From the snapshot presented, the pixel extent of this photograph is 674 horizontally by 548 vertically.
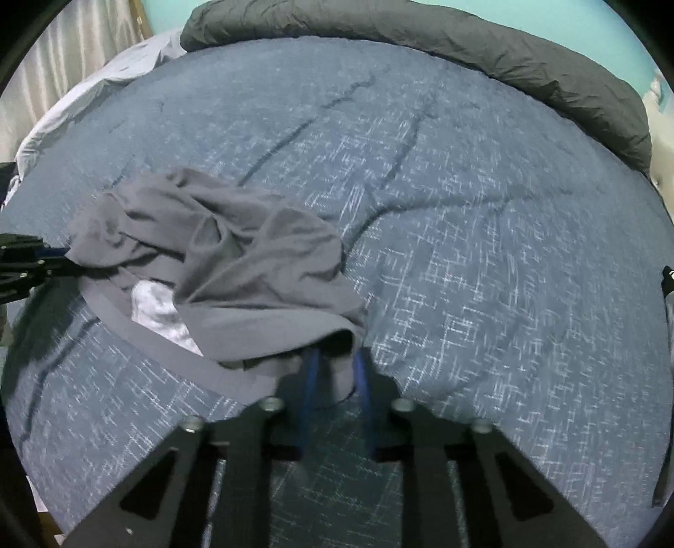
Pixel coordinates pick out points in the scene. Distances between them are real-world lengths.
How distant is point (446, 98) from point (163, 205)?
0.41 metres

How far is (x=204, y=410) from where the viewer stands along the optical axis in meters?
0.11

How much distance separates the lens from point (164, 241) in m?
0.15

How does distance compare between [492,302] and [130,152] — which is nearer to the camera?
[492,302]

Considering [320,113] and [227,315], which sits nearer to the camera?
[227,315]

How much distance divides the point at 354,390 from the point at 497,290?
4.47 inches

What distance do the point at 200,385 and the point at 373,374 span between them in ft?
0.30

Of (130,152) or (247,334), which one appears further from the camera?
(130,152)

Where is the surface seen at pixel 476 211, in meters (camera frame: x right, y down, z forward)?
(0.112, -0.059, 0.177)

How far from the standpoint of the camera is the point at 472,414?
0.12 metres

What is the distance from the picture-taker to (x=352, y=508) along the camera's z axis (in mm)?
94

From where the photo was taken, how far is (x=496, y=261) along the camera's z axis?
15.9 centimetres

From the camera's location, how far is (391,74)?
0.33 m

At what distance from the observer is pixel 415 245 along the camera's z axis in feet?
0.53

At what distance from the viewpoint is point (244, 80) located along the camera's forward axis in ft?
1.03

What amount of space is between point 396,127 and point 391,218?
5.34 inches

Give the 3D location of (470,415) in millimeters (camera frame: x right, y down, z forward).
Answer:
(75, 71, 115)
